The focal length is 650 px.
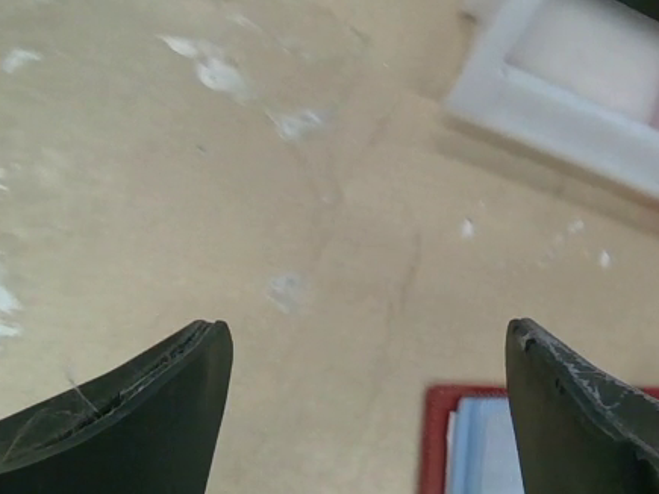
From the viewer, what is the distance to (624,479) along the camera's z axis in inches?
2.79

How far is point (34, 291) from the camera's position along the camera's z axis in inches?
10.18

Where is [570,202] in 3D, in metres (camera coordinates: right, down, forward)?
(0.113, -0.021, 0.294)

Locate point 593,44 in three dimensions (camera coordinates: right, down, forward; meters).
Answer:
(0.124, -0.095, 0.291)

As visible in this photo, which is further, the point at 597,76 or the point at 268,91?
the point at 597,76

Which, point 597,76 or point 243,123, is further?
point 597,76

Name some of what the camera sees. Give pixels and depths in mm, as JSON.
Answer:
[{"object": "white bin", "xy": [596, 128], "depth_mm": 251}, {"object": "card holder", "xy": [476, 476], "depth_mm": 282}]

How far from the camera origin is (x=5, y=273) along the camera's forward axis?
0.257 meters

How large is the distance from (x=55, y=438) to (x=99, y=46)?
211 millimetres

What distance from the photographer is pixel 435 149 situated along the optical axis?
0.283 m

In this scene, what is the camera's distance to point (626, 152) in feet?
0.844

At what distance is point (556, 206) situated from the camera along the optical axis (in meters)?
0.293

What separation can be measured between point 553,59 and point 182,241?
0.600ft

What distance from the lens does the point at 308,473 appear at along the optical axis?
278 mm

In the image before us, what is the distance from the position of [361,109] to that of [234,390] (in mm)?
128

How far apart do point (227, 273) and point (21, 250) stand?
0.076 m

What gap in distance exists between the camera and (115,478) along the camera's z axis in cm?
9.1
